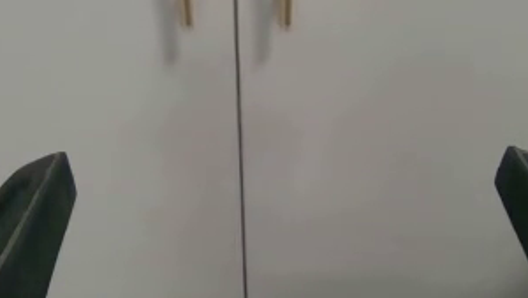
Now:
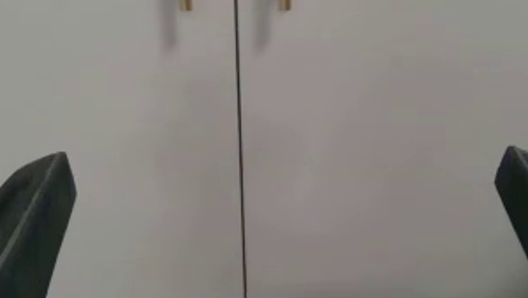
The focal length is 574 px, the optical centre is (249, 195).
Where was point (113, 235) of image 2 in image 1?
[114, 240]
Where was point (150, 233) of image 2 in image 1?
[151, 239]
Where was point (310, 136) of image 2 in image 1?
[310, 145]
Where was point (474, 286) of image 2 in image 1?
[472, 290]
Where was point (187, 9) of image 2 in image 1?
[188, 24]
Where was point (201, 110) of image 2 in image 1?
[201, 119]
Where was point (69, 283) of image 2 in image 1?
[71, 286]
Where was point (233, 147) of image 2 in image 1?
[233, 155]
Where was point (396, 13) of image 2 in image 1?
[396, 25]
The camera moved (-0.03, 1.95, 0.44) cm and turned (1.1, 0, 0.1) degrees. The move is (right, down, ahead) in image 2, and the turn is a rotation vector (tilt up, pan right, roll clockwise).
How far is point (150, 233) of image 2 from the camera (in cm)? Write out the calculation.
Same point in image 1: (151, 239)
Lens distortion: small
Corrected for the turn = (151, 239) rotated by (-1.1, 0, -0.1) degrees = (151, 250)
Shift in y = 250 - 233 = 17 px
Pixels from centre = 250 - 195 = 55 px
Depth = (focal length * move down - pixels from centre * move ahead) / shift = (574 * 1.95 - 55 * 0.44) / 17 = (1119.3 - 24.2) / 17 = 1095.1 / 17 = 64.4 cm
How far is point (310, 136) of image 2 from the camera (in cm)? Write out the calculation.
Same point in image 1: (310, 145)
Lens distortion: small
Corrected for the turn = (310, 145) rotated by (-1.1, 0, -0.1) degrees = (310, 156)
Shift in y = 156 - 136 = 20 px
Pixels from centre = 156 - 195 = -39 px
Depth = (focal length * move down - pixels from centre * move ahead) / shift = (574 * 1.95 - (-39) * 0.44) / 20 = (1119.3 - (-17.16)) / 20 = 1136.46 / 20 = 56.8 cm
